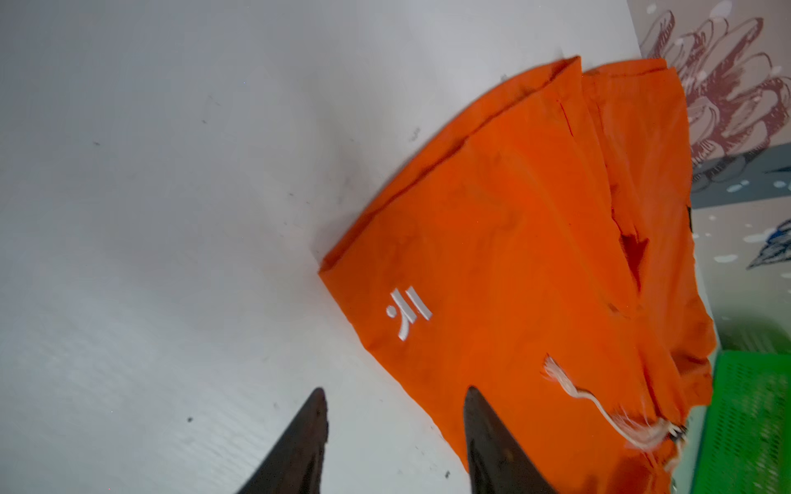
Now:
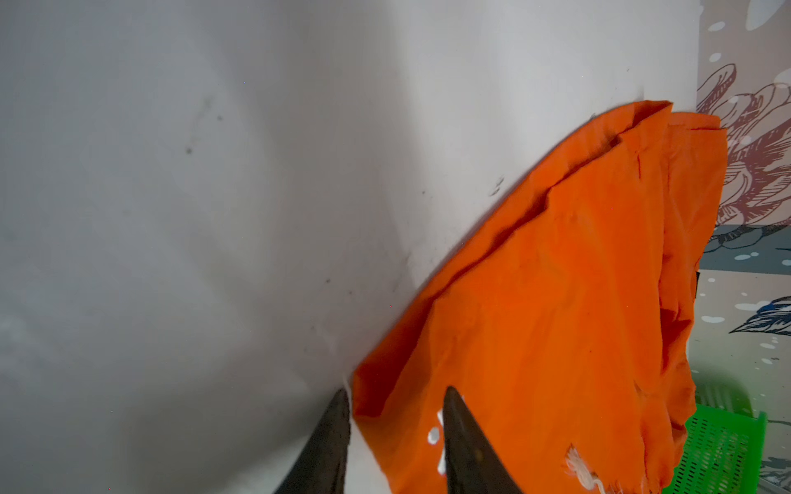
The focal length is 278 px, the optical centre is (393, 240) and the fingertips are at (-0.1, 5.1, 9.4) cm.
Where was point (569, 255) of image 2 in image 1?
[502, 186]
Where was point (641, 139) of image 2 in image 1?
[559, 89]
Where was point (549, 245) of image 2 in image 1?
[476, 179]
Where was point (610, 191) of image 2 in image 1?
[533, 134]
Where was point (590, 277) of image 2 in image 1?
[530, 204]
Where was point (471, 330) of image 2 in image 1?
[411, 238]
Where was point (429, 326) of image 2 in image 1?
[372, 232]
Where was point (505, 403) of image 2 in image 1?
[460, 301]
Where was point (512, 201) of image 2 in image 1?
[432, 146]
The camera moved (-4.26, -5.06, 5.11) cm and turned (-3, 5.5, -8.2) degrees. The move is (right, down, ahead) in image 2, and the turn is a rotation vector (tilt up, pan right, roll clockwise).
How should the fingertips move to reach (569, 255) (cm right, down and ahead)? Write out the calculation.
Same point in image 1: (502, 186)
Lens distortion: small
Without the rotation = (502, 186) rotated by (3, -5.5, 8.2) degrees = (481, 187)
Parallax in x = 481 - 569 = -88 px
Pixels from centre = 481 - 393 = 88 px
Depth = (focal length * move right - pixels from centre * move ahead) / parallax = (278 * (-4.26) - 88 * 5.11) / (-88) = (-1184.28 - 449.68) / (-88) = -1633.96 / (-88) = 18.6 cm
Right of the camera = (x - centre x) * depth / focal length = (569 - 393) * 18.6 / 278 = 11.8 cm
Down from the camera = (y - centre y) * depth / focal length = (255 - 240) * 18.6 / 278 = 1.0 cm
Offset = (right, down, depth) - fingertips = (11.8, 1.0, 18.6) - (-0.1, 5.1, 9.4) = (11.9, -4.1, 9.2) cm
Between the fingers? no
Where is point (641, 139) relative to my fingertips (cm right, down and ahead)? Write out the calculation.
Same point in image 1: (559, 89)
Lens distortion: small
Without the rotation = (559, 89) rotated by (3, -5.5, 8.2) degrees = (548, 102)
Parallax in x = 548 - 641 = -93 px
Pixels from centre = 548 - 393 = 155 px
Depth = (focal length * move right - pixels from centre * move ahead) / parallax = (278 * (-4.26) - 155 * 5.11) / (-93) = (-1184.28 - 792.05) / (-93) = -1976.33 / (-93) = 21.3 cm
Right of the camera: about 19.0 cm
Down from the camera: about -7.3 cm
Offset = (right, down, depth) - fingertips = (19.0, -7.3, 21.3) - (-0.1, 5.1, 9.4) = (19.1, -12.4, 11.9) cm
Between the fingers? no
